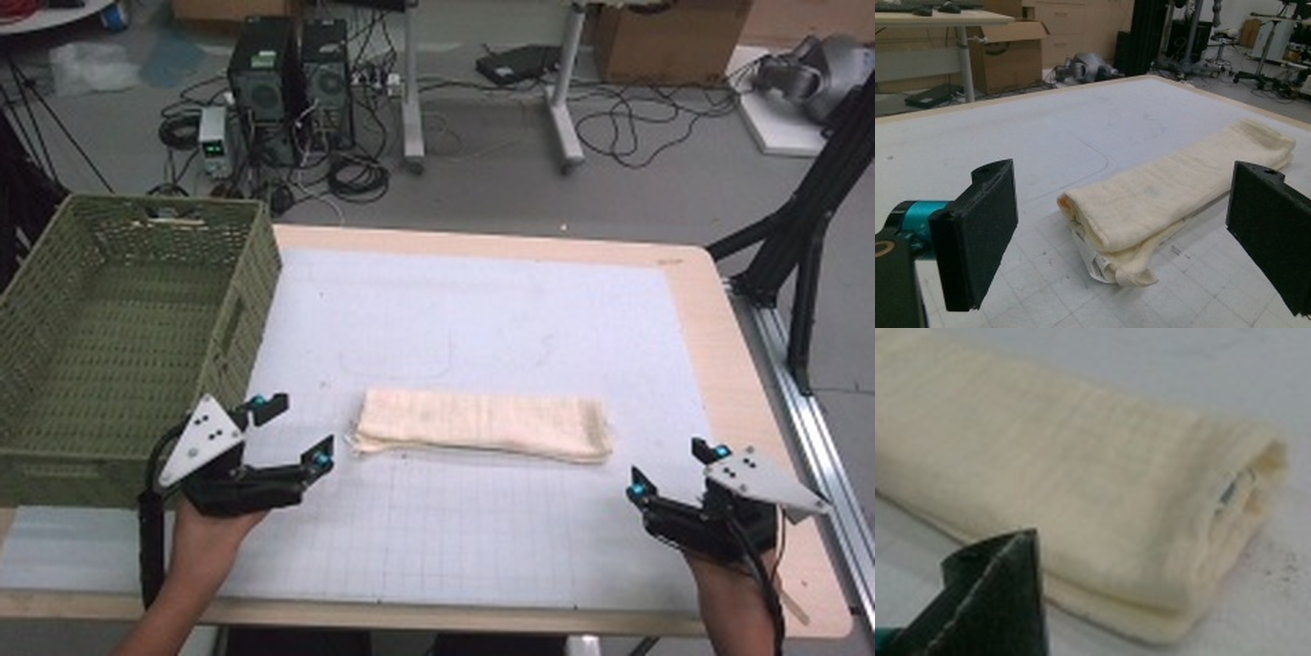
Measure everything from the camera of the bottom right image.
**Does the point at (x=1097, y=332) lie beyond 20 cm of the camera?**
Yes

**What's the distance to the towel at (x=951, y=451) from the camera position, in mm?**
220 mm

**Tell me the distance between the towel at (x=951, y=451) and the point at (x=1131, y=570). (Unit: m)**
0.073 m

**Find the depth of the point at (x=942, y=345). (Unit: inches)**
10.5 in

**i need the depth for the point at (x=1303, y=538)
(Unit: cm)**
21.2 cm

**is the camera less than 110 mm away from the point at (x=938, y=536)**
No

